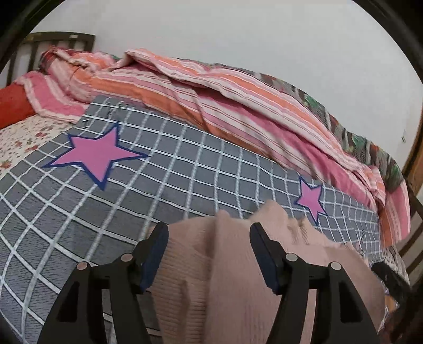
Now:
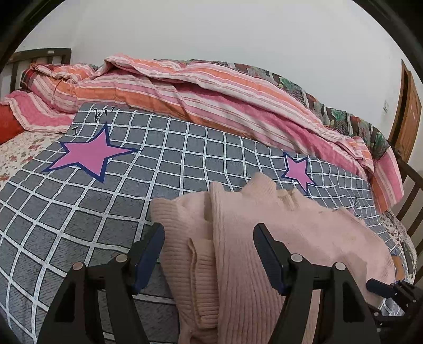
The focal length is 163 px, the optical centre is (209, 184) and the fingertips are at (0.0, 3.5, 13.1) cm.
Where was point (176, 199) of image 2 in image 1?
[178, 224]
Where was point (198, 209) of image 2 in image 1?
[202, 241]
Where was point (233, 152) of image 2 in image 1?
[248, 170]
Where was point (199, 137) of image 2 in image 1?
[214, 150]
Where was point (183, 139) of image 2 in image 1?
[197, 150]
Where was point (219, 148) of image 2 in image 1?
[233, 165]
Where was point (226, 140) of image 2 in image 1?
[242, 157]
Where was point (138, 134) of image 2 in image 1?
[150, 137]
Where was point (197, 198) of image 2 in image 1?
[201, 226]
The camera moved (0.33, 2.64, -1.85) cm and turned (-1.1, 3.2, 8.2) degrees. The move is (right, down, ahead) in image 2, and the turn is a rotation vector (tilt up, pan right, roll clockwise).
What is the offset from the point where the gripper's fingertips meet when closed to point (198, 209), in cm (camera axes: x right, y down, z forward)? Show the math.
Same point in image 1: (202, 241)
Lens distortion: small
With the camera's turn undone = (202, 241) rotated by (1.1, -3.2, -8.2) degrees = (201, 239)
Shift in y = 239 - 209 = 30 px
Pixels from centre = 239 - 184 = 55 px
Depth = (focal length * move down - pixels from centre * move ahead) / shift = (163 * 2.64 - 55 * (-1.85)) / 30 = (430.32 - (-101.75)) / 30 = 532.07 / 30 = 17.7 cm
Right of the camera = (x - centre x) * depth / focal length = (198 - 209) * 17.7 / 163 = -1.2 cm
Down from the camera = (y - centre y) * depth / focal length = (209 - 184) * 17.7 / 163 = 2.7 cm
Offset = (right, down, depth) - fingertips = (-1.2, 2.7, 17.7) - (0.0, 3.5, 13.1) = (-1.2, -0.8, 4.6) cm
Would the fingertips close on that exact spot? no
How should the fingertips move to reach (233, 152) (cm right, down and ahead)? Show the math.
Same point in image 1: (248, 170)
Lens distortion: too large to triangulate
Estimated depth: about 34.4 cm
Right of the camera: about 5.3 cm
Down from the camera: about -6.9 cm
Offset = (right, down, depth) - fingertips = (5.3, -6.9, 34.4) - (0.0, 3.5, 13.1) = (5.3, -10.4, 21.3) cm
Would the fingertips close on that exact spot? no
